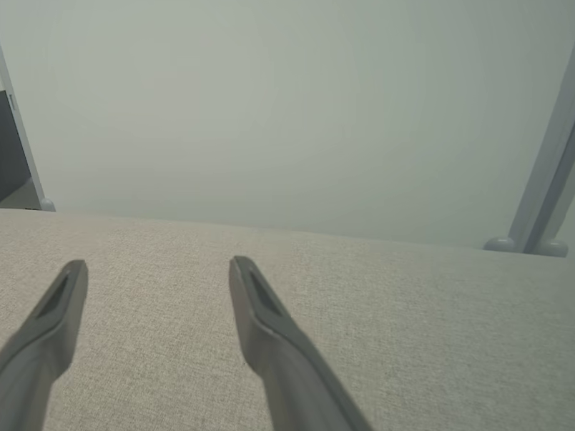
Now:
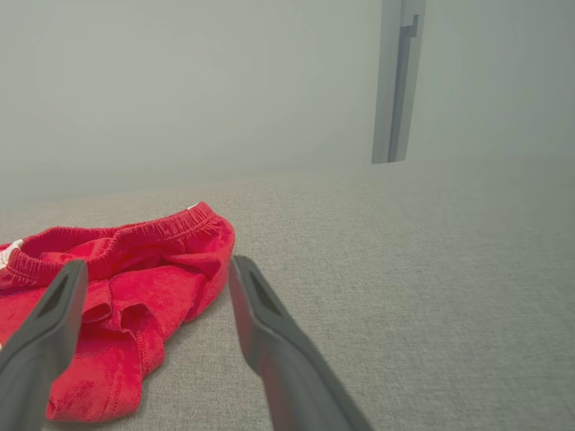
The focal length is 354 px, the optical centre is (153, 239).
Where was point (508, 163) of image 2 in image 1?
out of view
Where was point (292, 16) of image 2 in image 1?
[447, 36]
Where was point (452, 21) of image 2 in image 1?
out of view
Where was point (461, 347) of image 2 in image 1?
out of view
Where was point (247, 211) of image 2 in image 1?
[372, 307]
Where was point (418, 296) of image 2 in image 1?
out of view
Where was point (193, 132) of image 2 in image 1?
[285, 157]
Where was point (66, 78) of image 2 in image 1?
[150, 74]
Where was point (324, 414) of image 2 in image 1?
on the gripper
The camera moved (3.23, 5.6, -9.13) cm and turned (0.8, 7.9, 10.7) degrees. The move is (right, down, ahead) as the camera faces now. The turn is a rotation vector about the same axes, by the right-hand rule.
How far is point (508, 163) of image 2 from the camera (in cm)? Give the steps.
Match in image 1: out of view, so can't triangulate
Depth ~ 36.1 cm
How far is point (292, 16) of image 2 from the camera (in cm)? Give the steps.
Match in image 1: (447, 36)
Lens distortion: too large to triangulate
Depth ~ 59.7 cm
